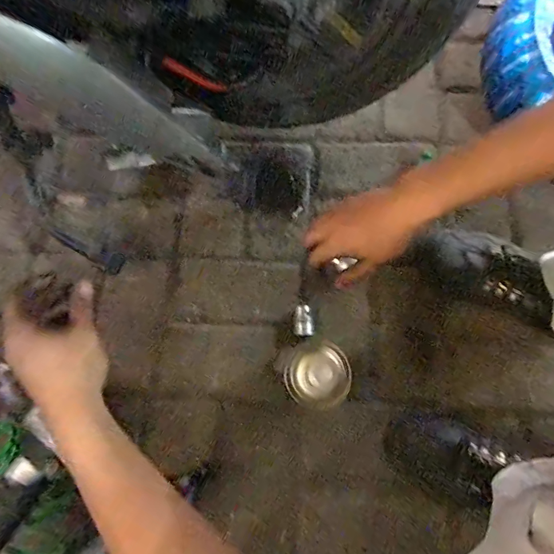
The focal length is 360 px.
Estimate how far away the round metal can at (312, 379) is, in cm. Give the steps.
Edge pixels: (282, 375), (352, 375)
Real size ≈ 6.4 cm
Apparent size = 352 - 282 = 70 px
Distance = focal length · real size / apparent size = 360 · 6.4 / 70 = 32.9 cm
